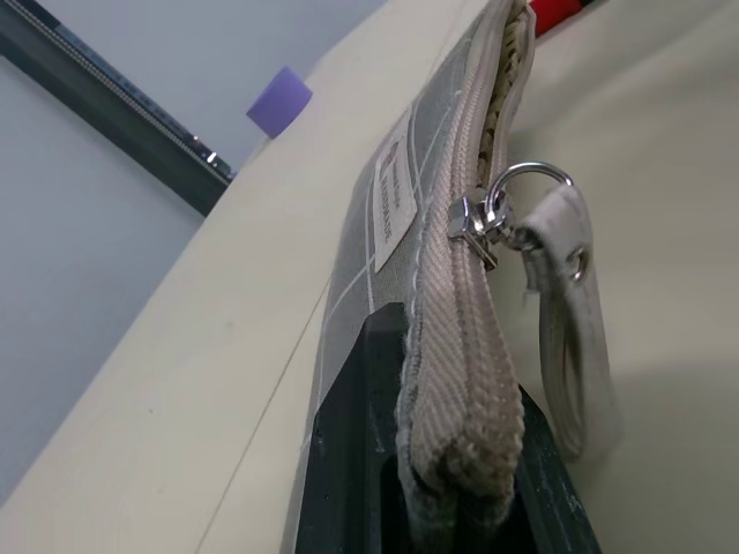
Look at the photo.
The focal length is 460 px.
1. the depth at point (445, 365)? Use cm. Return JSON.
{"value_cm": 6.0}
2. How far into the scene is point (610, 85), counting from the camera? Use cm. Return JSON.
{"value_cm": 18.3}
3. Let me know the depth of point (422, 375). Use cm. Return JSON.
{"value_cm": 6.1}
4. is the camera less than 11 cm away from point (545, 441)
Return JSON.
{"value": true}
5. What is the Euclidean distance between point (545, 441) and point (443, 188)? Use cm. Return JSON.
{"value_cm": 4.5}
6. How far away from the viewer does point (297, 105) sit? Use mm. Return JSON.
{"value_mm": 638}
